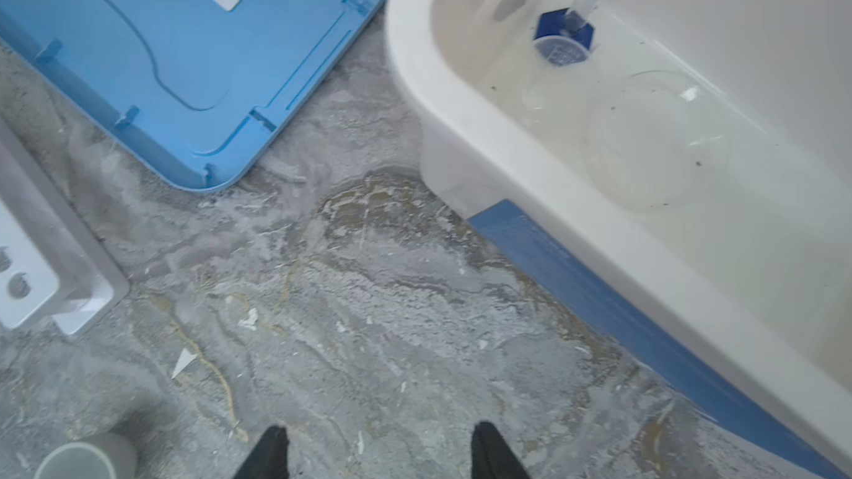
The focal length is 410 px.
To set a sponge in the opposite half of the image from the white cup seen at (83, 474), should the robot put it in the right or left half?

Right

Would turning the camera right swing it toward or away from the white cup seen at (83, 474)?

Away from

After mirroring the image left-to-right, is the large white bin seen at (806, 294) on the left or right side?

Left

